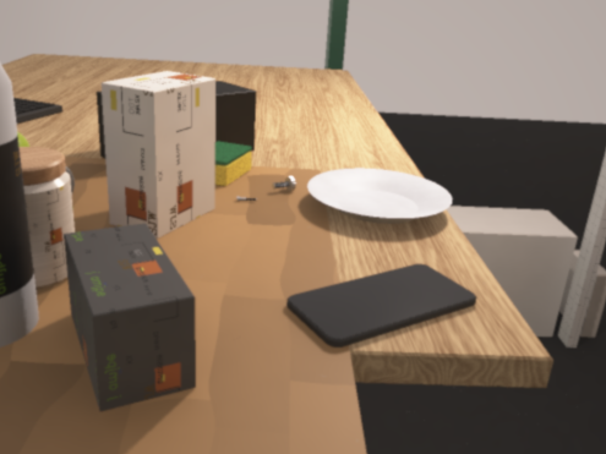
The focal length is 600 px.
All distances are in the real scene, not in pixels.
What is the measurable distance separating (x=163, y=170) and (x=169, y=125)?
0.046 metres

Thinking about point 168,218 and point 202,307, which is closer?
point 202,307

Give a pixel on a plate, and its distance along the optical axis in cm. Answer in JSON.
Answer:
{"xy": [380, 195], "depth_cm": 78.7}

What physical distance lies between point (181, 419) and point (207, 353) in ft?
0.238

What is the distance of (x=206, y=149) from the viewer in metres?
0.672

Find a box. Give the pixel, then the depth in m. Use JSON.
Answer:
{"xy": [130, 315], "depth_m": 0.370}

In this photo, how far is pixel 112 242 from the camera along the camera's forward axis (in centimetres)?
45.0

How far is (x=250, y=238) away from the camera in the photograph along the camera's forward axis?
648mm

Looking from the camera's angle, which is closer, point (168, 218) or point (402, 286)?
point (402, 286)

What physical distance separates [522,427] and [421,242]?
1174 mm

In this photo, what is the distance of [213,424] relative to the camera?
384mm

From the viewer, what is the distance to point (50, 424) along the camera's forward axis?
0.374 meters

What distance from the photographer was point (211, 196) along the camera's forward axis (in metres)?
0.703

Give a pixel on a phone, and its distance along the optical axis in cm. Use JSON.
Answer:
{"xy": [378, 304], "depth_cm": 52.0}

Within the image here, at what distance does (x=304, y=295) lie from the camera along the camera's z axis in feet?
1.722

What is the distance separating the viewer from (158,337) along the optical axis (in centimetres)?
38.5

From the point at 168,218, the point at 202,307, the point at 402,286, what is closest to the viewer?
the point at 202,307

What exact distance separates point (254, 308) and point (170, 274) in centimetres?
12.1

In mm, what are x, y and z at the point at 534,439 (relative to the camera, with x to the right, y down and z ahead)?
(597, 549, 1580)

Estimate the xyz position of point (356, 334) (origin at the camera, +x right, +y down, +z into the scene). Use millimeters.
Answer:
(42, 84, 474)
